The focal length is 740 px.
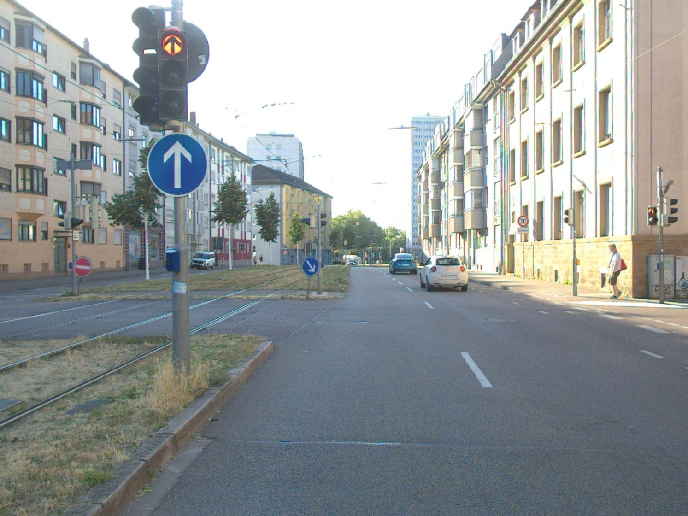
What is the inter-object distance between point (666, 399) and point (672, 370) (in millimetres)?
2101

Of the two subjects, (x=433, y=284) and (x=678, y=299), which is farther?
(x=433, y=284)

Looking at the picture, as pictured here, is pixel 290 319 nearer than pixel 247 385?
No

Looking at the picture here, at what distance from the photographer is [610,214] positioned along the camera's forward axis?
27.6 meters

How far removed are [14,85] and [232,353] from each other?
40982mm

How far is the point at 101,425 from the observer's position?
6402 mm

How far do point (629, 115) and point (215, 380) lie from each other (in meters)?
21.6

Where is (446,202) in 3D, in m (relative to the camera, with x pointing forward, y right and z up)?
(74.08, 10.31, 5.28)

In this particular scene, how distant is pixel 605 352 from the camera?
11664 millimetres

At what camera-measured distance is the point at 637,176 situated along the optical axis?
81.6 ft

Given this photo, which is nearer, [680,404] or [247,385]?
[680,404]

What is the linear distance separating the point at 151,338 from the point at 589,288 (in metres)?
20.0

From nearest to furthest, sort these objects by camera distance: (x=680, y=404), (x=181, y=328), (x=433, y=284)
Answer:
(x=680, y=404)
(x=181, y=328)
(x=433, y=284)

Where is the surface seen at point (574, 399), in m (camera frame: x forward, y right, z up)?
(7.79, 2.45, -1.43)

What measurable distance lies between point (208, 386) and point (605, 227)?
23717 millimetres

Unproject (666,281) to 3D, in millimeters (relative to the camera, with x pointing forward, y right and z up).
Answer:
(24340, 10741, -734)

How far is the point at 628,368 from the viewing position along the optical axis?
394 inches

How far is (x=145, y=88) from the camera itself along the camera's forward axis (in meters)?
7.22

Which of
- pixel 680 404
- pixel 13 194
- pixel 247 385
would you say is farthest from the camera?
pixel 13 194

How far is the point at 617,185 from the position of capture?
2628 centimetres

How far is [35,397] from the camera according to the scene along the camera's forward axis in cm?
781

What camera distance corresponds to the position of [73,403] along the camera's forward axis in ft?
23.7

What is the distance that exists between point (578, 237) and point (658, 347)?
19.2 meters
